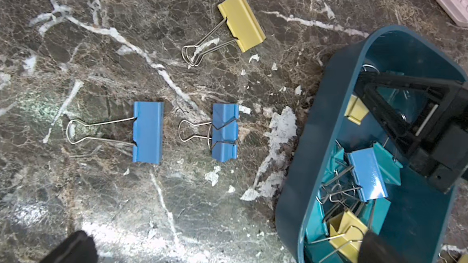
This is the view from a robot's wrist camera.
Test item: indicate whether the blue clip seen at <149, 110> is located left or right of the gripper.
Left
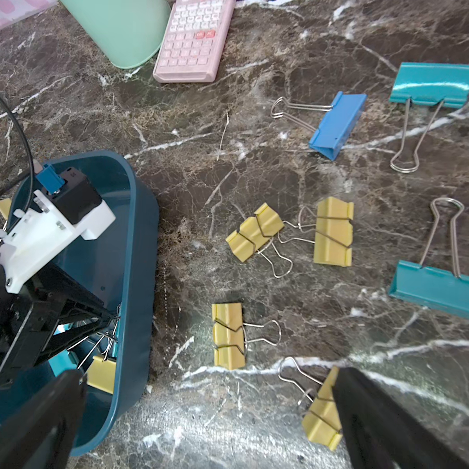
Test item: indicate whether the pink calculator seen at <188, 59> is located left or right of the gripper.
Left
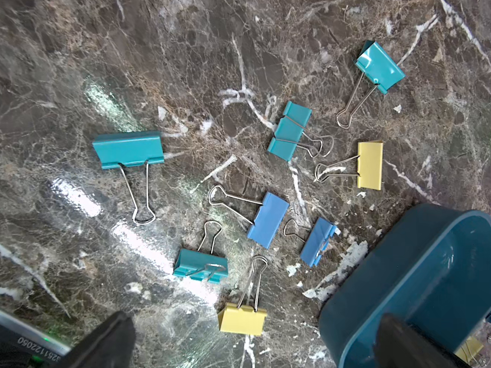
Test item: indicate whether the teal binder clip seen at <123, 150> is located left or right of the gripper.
Left
